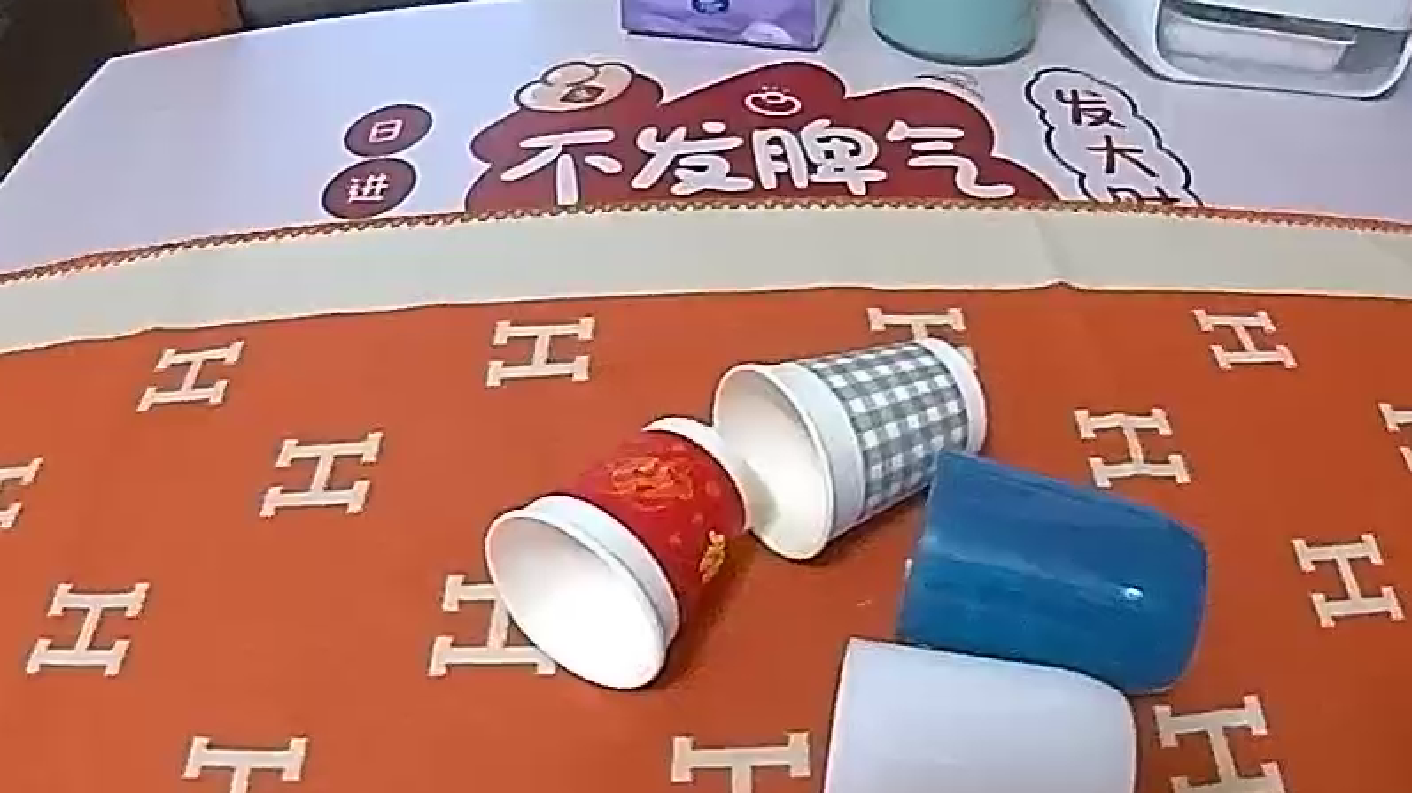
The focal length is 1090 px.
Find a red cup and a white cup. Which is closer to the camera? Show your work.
Red cup: pixel (608, 569), depth ≈ 34.9 cm
White cup: pixel (941, 744), depth ≈ 30.2 cm
Comparison: 30.2 < 34.9
Closer to the camera: white cup
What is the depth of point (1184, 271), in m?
0.52
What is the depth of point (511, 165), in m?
0.60
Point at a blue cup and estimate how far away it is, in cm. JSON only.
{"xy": [1030, 569], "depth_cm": 33.7}
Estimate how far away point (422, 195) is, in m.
0.59
